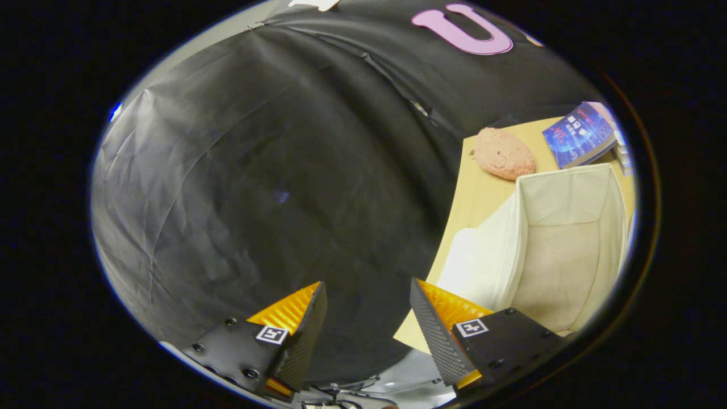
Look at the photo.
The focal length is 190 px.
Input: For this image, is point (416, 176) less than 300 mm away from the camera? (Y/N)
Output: N.
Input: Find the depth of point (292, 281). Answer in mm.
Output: Its depth is about 390 mm.
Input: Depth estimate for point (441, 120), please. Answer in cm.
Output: Close to 66.4 cm.
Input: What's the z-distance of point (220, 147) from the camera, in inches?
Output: It's 12.0 in away.
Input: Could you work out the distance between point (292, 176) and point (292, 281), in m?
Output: That's roughly 0.286 m.
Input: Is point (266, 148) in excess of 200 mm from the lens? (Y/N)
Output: Y.
